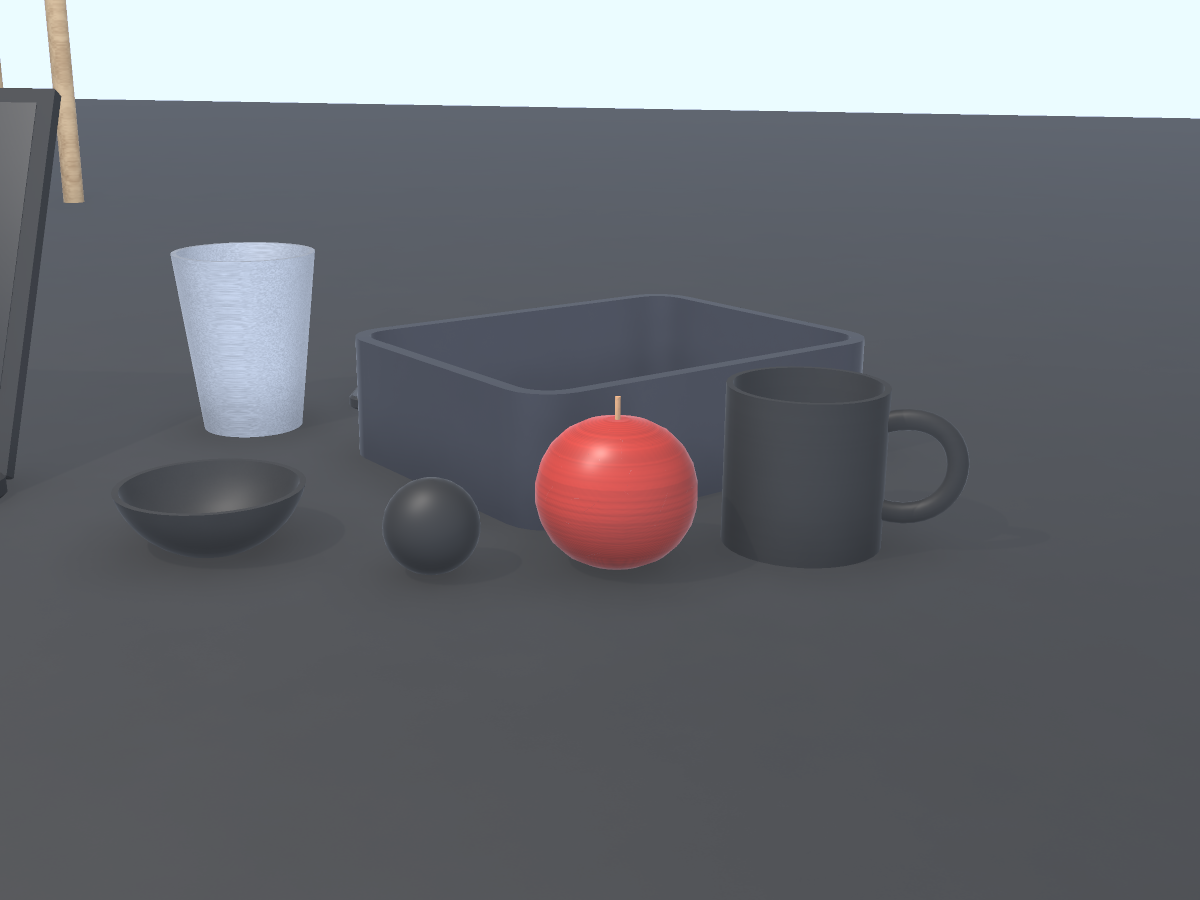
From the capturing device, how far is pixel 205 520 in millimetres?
601

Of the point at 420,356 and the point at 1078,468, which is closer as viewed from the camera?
the point at 420,356

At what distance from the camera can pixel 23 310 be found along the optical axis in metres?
0.727

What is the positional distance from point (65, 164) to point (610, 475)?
5.363 ft

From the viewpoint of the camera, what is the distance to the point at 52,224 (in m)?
1.755

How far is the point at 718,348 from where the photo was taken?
0.882 metres

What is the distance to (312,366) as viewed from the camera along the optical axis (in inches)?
39.49

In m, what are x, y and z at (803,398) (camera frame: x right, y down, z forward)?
(0.099, -0.025, 0.677)

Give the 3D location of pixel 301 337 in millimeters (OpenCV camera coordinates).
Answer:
(-176, -66, 824)

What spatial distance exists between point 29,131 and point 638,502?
40.8cm

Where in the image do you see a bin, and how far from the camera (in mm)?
(561, 352), 875 mm

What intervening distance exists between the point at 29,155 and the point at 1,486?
0.180 meters

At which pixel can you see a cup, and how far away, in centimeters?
(247, 332), 79.8 centimeters

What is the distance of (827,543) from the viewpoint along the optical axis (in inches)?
24.50

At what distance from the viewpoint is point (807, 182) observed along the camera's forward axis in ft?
7.896

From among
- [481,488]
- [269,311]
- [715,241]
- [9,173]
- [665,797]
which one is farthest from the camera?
[715,241]

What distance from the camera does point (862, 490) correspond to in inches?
24.49

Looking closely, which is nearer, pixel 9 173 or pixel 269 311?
pixel 9 173
